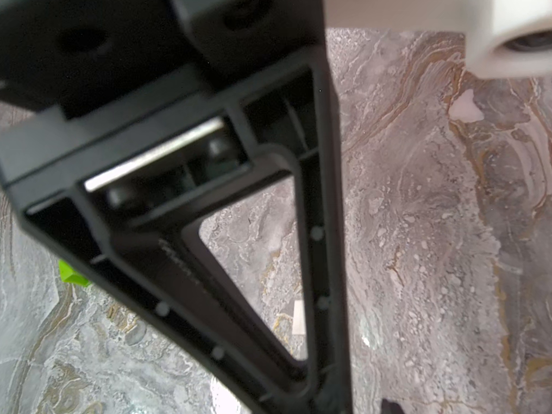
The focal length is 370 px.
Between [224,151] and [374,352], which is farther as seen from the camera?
[374,352]

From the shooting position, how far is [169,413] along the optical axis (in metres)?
0.21

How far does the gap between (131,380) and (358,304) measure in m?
0.14

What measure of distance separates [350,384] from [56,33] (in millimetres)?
80

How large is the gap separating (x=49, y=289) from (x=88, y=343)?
0.176 feet

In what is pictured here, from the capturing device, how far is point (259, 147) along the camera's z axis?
6.9 cm

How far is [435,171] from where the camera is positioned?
19.7 centimetres

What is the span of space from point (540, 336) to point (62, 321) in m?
0.28

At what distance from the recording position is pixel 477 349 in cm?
16.1

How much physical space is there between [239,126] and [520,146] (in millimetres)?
182

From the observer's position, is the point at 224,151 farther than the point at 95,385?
No

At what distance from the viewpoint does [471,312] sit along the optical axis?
0.17m

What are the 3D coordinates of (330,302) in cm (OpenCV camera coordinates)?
(1.2, 1.9, 7.8)

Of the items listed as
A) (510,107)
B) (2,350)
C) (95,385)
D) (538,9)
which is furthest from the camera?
(2,350)

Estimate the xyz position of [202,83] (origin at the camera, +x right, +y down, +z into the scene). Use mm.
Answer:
(-12, -20, 67)

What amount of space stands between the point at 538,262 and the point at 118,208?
7.18 inches

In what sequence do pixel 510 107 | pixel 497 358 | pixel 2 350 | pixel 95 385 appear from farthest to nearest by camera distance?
pixel 2 350, pixel 95 385, pixel 510 107, pixel 497 358

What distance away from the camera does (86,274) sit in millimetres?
78

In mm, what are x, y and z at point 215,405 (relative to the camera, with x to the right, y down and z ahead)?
(-31, 100, 201)

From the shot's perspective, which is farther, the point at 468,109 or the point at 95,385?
the point at 95,385

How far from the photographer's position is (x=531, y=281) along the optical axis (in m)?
0.16

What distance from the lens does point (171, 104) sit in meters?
0.07

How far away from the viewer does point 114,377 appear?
0.23 meters
